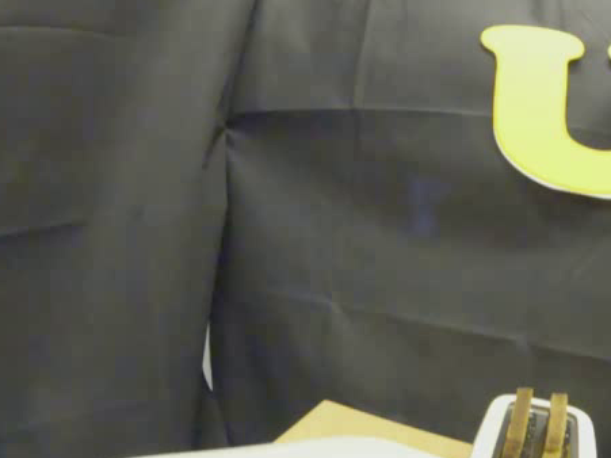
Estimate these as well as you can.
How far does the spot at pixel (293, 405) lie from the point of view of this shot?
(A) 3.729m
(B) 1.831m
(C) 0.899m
(C) 0.899m
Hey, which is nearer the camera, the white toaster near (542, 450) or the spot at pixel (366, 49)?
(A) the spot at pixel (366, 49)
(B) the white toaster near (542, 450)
(B) the white toaster near (542, 450)
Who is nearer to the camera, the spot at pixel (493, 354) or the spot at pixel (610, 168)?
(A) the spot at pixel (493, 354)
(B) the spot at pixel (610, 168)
(B) the spot at pixel (610, 168)
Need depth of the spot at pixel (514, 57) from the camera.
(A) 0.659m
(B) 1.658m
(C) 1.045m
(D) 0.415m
(A) 0.659m
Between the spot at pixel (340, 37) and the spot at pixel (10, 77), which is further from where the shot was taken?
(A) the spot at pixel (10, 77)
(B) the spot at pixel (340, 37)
(B) the spot at pixel (340, 37)
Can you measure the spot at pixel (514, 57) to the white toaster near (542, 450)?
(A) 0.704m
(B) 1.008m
(A) 0.704m
